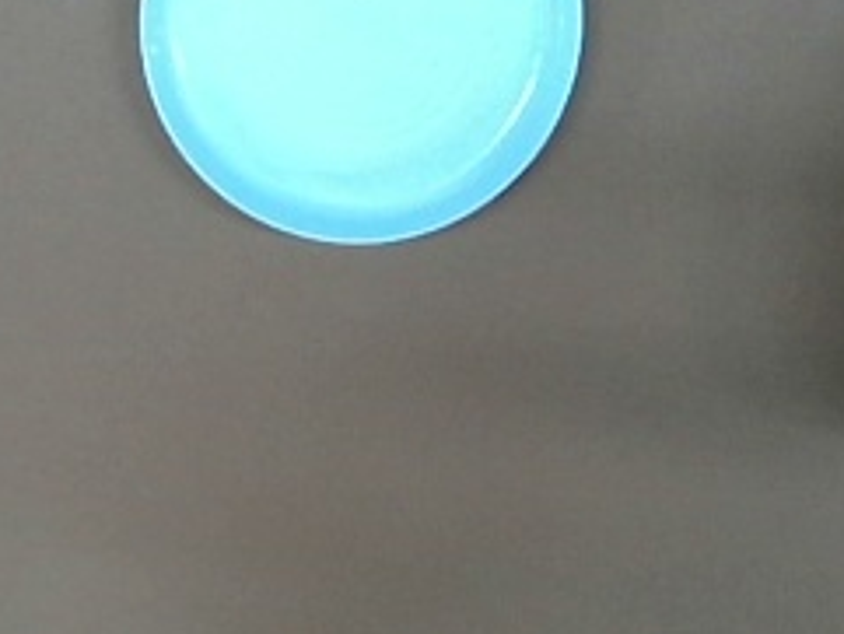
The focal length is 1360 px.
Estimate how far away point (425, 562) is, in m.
0.64
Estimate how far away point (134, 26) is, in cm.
59.4
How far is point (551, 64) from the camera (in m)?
0.57
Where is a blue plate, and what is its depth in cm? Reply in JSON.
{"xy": [362, 1], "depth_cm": 57.9}
